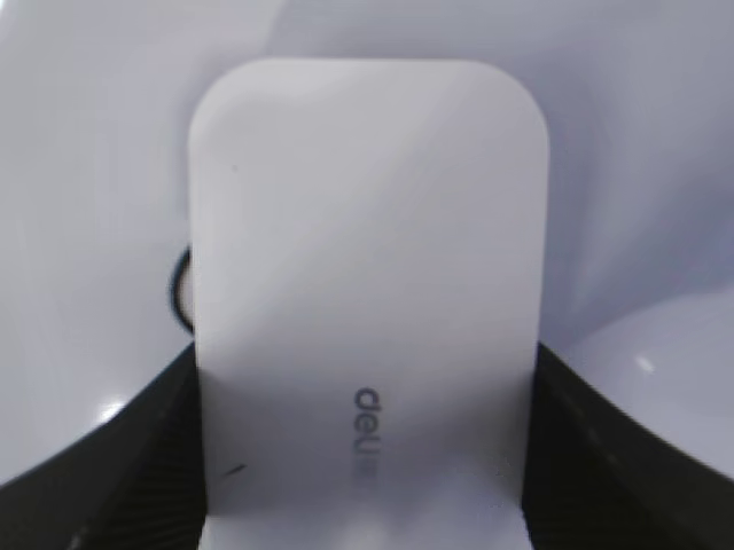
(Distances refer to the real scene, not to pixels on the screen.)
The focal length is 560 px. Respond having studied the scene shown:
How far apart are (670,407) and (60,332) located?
143mm

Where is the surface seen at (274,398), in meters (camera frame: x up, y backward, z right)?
(-0.026, -0.102, -0.017)

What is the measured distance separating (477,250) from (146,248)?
0.07m

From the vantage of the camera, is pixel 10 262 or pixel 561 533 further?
pixel 10 262

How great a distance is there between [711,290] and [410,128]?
0.08 meters

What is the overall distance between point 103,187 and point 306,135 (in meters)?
0.05

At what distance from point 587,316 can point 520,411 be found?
0.04 meters

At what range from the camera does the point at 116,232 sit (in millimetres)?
122

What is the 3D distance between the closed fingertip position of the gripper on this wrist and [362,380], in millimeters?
20

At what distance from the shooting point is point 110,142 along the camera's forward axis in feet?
0.38

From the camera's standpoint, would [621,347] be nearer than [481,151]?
No

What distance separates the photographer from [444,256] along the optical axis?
98 millimetres

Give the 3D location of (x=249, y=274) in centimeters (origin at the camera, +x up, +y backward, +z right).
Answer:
(-0.4, -9.8, -2.1)

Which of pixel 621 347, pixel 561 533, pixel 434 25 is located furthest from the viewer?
pixel 621 347

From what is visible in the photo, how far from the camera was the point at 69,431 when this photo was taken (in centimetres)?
13.7

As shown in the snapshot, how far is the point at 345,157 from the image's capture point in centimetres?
9.5

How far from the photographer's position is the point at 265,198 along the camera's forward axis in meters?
0.10

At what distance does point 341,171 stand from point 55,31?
6.5 centimetres

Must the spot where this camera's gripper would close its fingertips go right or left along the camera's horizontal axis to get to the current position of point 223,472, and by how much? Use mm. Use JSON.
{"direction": "left", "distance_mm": 26}

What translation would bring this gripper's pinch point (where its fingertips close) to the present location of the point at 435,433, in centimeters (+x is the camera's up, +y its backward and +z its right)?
(-0.8, 1.7, 1.3)

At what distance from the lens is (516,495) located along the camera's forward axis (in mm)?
108

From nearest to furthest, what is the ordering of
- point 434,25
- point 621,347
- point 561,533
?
1. point 561,533
2. point 434,25
3. point 621,347

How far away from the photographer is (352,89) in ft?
0.31

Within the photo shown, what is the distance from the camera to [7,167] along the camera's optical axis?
0.12m

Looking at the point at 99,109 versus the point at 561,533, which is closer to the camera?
the point at 561,533

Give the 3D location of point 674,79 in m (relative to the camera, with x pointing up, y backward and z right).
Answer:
(0.035, -0.114, 0.061)

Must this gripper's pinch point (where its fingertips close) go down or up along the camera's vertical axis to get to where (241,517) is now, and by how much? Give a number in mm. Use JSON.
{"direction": "down", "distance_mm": 24}
